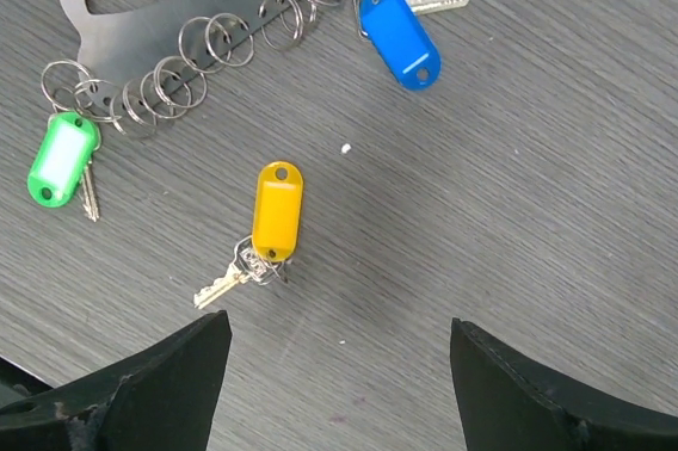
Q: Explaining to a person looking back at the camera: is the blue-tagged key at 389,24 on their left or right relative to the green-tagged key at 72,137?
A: left
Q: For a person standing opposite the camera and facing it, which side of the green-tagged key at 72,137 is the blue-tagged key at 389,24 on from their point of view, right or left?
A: left
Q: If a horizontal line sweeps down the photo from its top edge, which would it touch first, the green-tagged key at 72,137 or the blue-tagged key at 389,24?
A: the blue-tagged key
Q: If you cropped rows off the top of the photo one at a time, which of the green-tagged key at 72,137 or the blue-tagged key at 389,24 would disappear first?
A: the blue-tagged key
